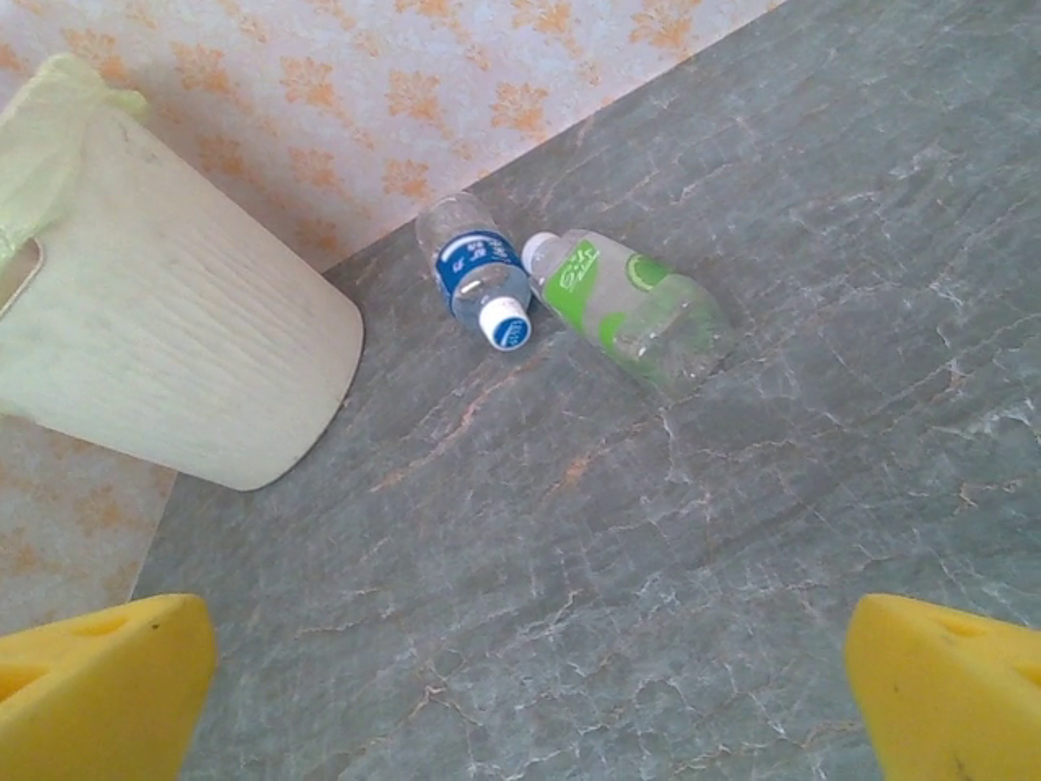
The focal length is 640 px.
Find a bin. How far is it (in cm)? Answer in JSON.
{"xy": [163, 350], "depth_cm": 46.1}
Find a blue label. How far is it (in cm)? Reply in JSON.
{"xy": [472, 264], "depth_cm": 43.6}
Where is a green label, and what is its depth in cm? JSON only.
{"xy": [631, 303], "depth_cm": 33.0}
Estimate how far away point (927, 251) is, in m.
0.31
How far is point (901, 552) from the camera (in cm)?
25.4
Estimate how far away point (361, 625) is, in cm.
42.2
